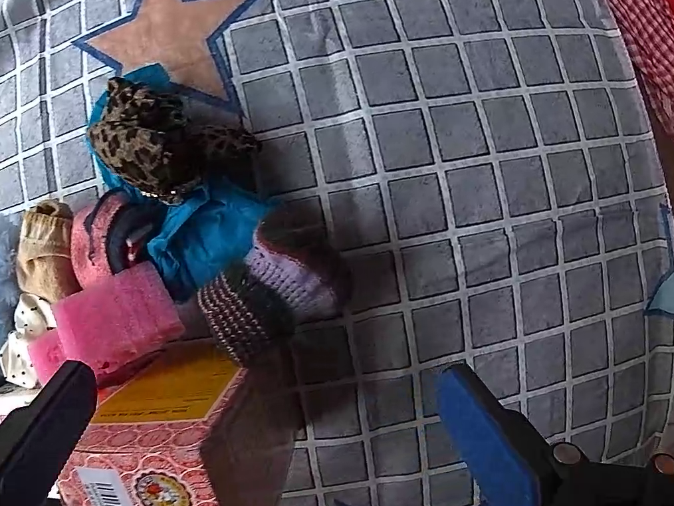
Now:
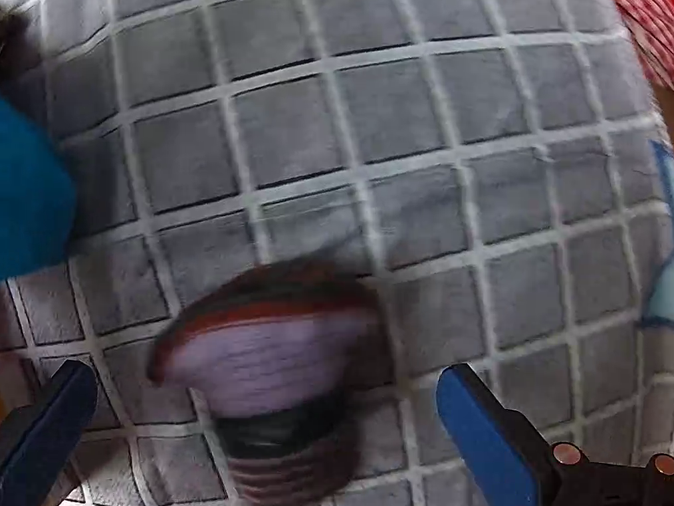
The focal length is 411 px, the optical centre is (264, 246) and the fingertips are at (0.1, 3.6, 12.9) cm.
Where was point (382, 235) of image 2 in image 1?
[517, 256]
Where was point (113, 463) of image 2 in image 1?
[344, 403]
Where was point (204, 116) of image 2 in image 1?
[428, 181]
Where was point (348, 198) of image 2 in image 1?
[502, 235]
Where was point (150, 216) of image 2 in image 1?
[397, 240]
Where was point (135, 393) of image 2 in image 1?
[369, 351]
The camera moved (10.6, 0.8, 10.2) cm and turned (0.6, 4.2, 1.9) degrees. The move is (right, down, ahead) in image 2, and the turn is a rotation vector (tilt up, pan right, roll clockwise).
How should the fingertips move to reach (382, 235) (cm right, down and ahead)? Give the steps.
Match in image 1: (517, 256)
Lens distortion: too large to triangulate
Depth ≈ 14.2 cm
Right of the camera = (x - centre x) × depth / focal length = (382 - 264) × 14.2 / 411 = 4.1 cm
Down from the camera = (y - centre y) × depth / focal length = (235 - 246) × 14.2 / 411 = -0.4 cm
From the fingertips = (right, down, depth) - fingertips = (4.1, -0.4, 14.2) - (0.1, 3.6, 12.9) = (4.0, -4.0, 1.3) cm
If I closed now, would that point be between the fingertips? no
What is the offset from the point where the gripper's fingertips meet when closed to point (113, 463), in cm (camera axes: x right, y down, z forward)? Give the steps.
Match in image 1: (344, 403)
Lens distortion: too large to triangulate
Depth ≈ 15.9 cm
Right of the camera ≈ -6.8 cm
Down from the camera ≈ 9.9 cm
From the fingertips = (right, down, depth) - fingertips = (-6.8, 9.9, 15.9) - (0.1, 3.6, 12.9) = (-6.9, 6.3, 3.0) cm
If I closed now, would that point be between the fingertips? no
